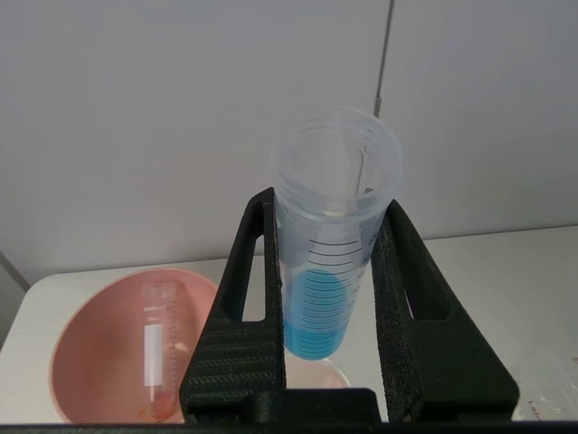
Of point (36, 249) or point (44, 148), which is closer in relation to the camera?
point (44, 148)

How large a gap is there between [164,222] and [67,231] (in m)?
0.101

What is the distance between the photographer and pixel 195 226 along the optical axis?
1.398 ft

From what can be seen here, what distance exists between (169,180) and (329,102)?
0.168 meters

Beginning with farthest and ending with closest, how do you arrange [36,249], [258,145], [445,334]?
[36,249]
[258,145]
[445,334]

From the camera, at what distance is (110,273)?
0.458 metres

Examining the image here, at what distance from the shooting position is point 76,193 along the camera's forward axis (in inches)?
14.72

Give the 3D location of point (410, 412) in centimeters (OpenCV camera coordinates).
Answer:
(2.2, 3.5, 6.9)

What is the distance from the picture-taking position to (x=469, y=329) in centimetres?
7.5

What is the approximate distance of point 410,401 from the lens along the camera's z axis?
69mm

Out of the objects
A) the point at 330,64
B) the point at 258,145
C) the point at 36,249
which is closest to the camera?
the point at 330,64

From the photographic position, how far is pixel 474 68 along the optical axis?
32.6cm

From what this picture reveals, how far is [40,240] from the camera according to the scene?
0.414m

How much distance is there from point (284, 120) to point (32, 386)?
34.9 cm

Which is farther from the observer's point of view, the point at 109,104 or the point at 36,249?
the point at 36,249

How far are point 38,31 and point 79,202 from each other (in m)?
0.164

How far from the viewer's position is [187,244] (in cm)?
44.5

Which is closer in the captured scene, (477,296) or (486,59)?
(486,59)

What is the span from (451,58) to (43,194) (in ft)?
1.275

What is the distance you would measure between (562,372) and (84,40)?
0.498m

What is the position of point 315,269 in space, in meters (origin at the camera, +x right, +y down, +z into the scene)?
(0.008, 0.015, 0.114)

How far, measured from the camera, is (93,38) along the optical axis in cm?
27.6

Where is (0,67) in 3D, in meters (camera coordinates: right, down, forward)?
(-0.212, -0.110, 0.283)
